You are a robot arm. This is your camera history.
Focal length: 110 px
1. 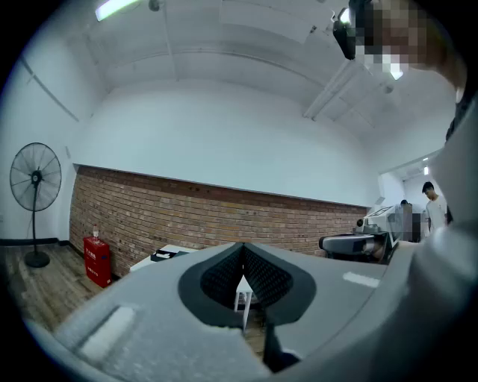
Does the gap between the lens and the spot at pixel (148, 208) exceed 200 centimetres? no
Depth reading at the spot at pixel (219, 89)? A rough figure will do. ~133 centimetres
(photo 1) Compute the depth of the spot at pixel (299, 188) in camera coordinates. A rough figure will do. ~122 centimetres
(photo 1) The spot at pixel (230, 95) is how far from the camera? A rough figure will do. ~133 centimetres
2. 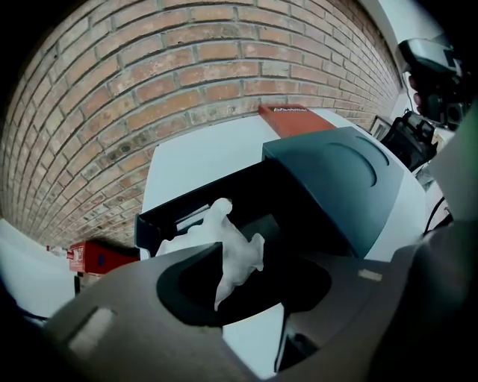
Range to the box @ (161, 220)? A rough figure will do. ~13 centimetres
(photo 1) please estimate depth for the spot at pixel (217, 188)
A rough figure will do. ~120 centimetres
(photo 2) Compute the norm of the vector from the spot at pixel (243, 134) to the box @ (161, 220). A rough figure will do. ~28 centimetres
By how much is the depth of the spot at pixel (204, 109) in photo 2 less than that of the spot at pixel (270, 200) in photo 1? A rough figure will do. 98 centimetres
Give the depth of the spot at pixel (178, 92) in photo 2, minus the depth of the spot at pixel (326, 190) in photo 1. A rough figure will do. -106 centimetres
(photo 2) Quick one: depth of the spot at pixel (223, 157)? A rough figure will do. ~24 centimetres
